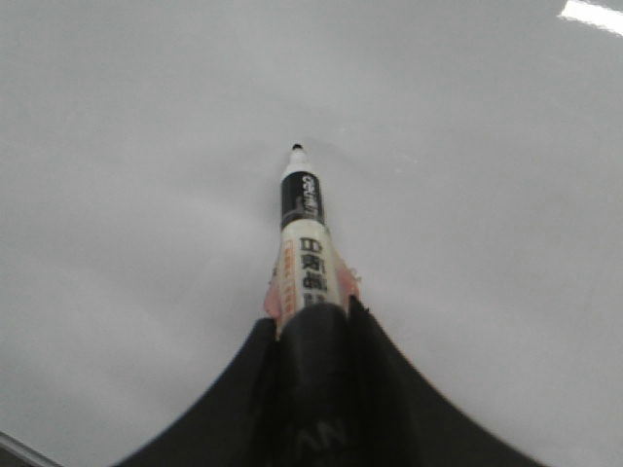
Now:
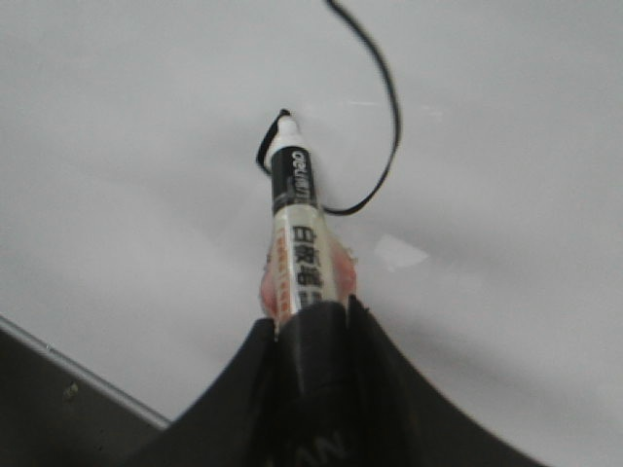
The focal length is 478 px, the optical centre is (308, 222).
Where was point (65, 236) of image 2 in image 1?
[35, 324]
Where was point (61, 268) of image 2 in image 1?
[28, 353]
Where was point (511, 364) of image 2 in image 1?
hidden
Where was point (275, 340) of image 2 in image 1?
on the gripper
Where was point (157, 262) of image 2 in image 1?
[118, 345]
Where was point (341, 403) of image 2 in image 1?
on the gripper
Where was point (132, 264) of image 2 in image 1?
[96, 347]
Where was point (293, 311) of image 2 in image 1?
moved
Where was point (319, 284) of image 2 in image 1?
moved
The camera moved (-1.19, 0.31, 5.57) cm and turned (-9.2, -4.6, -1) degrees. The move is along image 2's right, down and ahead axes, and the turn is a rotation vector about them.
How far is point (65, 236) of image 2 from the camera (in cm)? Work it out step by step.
In image 1: (35, 324)
Lens distortion: small
Without the rotation = (35, 324) rotated by (9.2, 4.6, 1) degrees = (88, 239)
Disparity in x = 88 - 65 = 23 px
Pixels from centre = 88 - 308 = -220 px
Depth = (focal length * move right - pixels from centre * move ahead) / disparity = (478 * (-1.19) - (-220) * 5.57) / 23 = (-568.82 - (-1225.4)) / 23 = 656.58 / 23 = 28.5 cm
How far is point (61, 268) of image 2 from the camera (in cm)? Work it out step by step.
In image 1: (28, 353)
Lens distortion: small
Without the rotation = (28, 353) rotated by (9.2, 4.6, 1) degrees = (83, 265)
Disparity in x = 83 - 61 = 22 px
Pixels from centre = 83 - 308 = -225 px
Depth = (focal length * move right - pixels from centre * move ahead) / disparity = (478 * (-1.19) - (-225) * 5.57) / 22 = (-568.82 - (-1253.25)) / 22 = 684.43 / 22 = 31.1 cm
